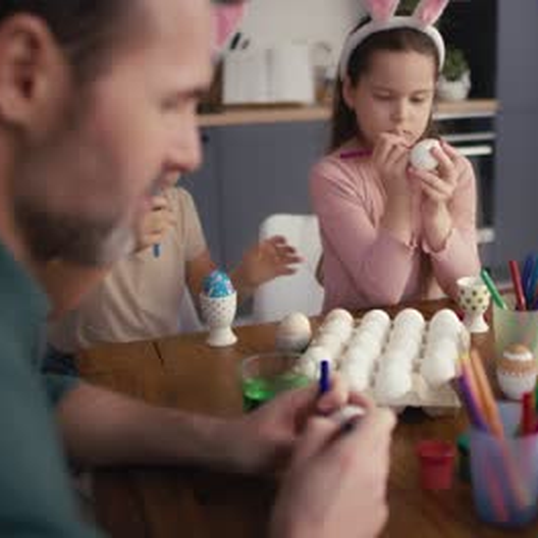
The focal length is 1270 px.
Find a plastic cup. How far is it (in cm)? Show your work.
Location: (508, 471)
Edge pixels: (506, 526), (510, 404)
Apparent size = √((510 - 506)² + (526 - 404)²) = 122 px
Actual size ≈ 11.2 cm
Depth = focal length · actual size / apparent size = 1270 · 11.2 / 122 = 116.6 cm
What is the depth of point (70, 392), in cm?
134.5
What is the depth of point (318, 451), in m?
1.15
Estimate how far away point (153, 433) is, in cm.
129.9
